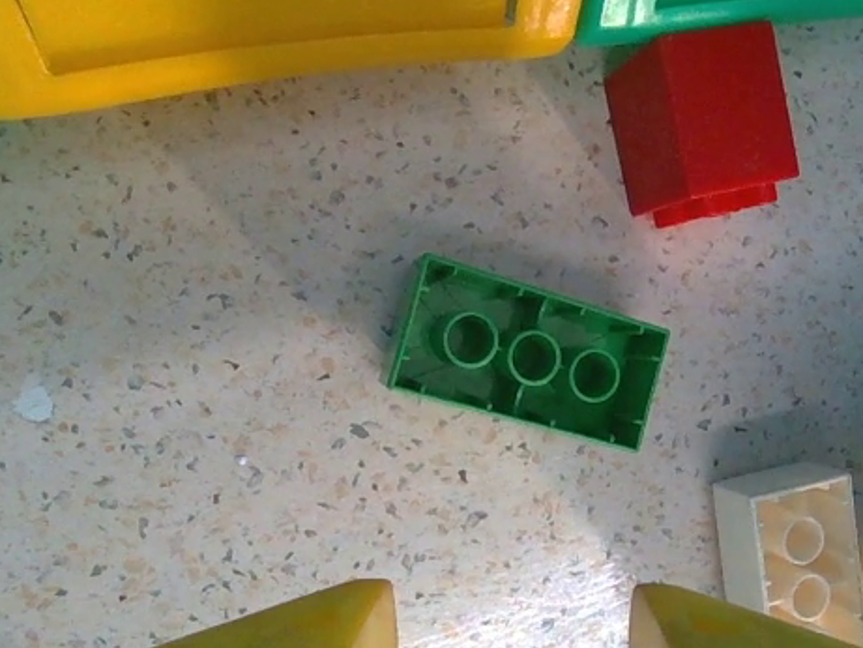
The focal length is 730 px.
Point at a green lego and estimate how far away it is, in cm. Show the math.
Location: (495, 345)
Endpoints: (405, 319), (654, 387)
Apparent size = √((654 − 405)² + (387 − 319)²) = 258 px
Physical size ≈ 6.3 cm
Depth = focal length × physical size / apparent size = 730 × 6.3 / 258 = 17.8 cm
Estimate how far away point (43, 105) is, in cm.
13.4
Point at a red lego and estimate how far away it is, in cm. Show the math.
Location: (699, 111)
Endpoints: (683, 32), (719, 213)
Apparent size = √((719 − 683)² + (213 − 32)²) = 185 px
Physical size ≈ 4.4 cm
Depth = focal length × physical size / apparent size = 730 × 4.4 / 185 = 17.4 cm
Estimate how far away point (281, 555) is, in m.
0.179
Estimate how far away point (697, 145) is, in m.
0.171
